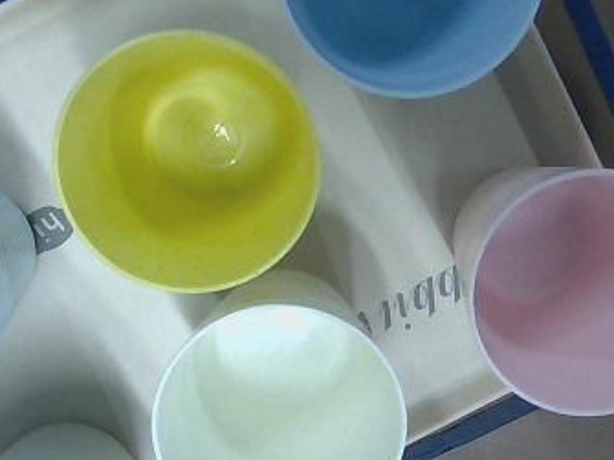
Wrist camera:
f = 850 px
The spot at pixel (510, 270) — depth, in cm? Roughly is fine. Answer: 32 cm
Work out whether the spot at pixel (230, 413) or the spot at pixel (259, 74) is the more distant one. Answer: The spot at pixel (230, 413)
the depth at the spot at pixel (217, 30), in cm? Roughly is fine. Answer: 31 cm
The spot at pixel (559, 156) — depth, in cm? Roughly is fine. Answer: 32 cm
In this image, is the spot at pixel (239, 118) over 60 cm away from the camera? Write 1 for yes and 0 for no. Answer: 0
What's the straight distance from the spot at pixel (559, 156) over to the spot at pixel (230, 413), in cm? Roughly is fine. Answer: 16 cm
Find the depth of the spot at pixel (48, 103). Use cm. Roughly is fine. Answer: 31 cm
